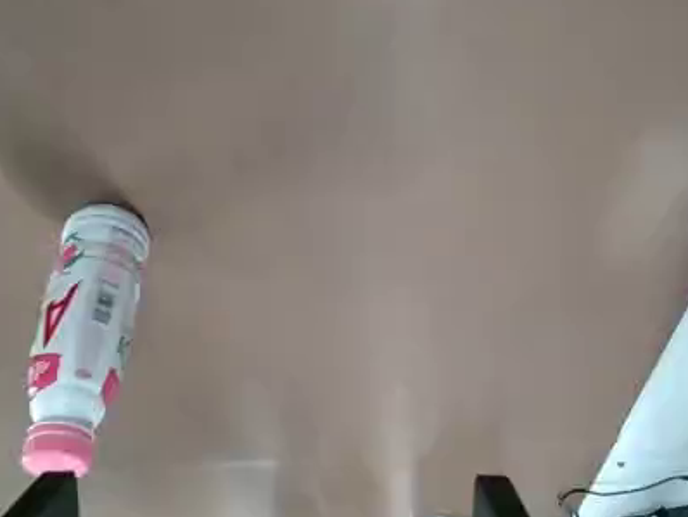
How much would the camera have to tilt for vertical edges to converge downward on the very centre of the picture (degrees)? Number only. 49
